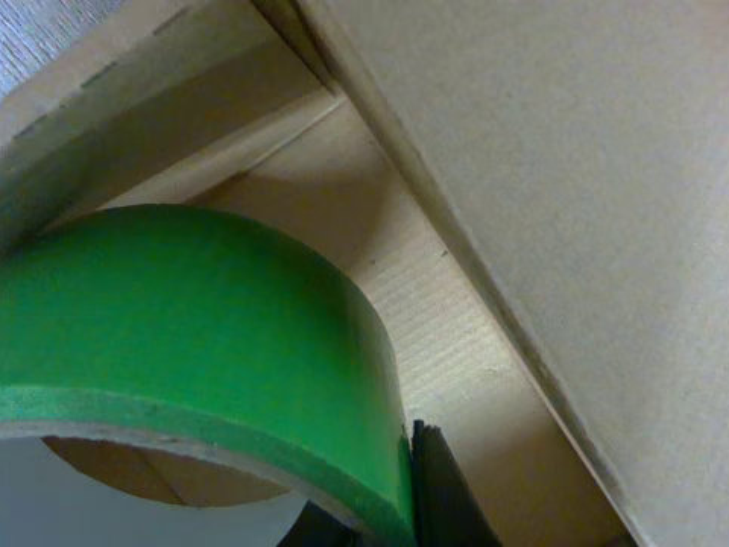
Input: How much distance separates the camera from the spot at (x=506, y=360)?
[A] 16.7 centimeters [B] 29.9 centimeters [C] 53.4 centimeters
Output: [A] 16.7 centimeters
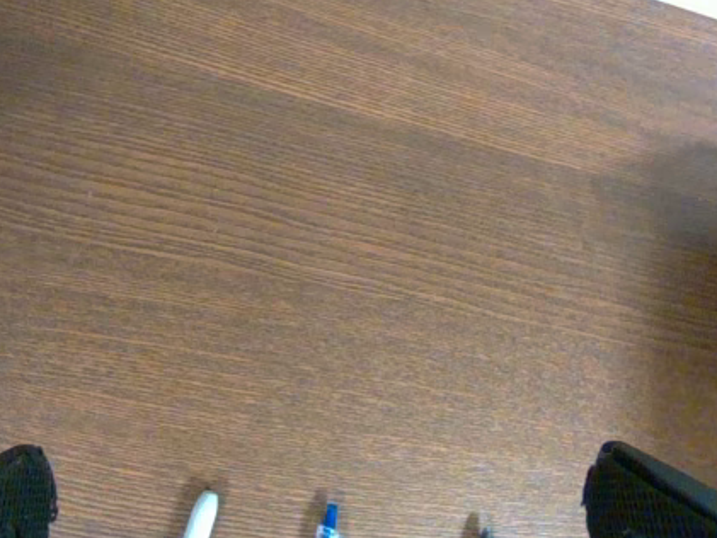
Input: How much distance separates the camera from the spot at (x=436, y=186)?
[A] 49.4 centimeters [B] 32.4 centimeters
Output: [B] 32.4 centimeters
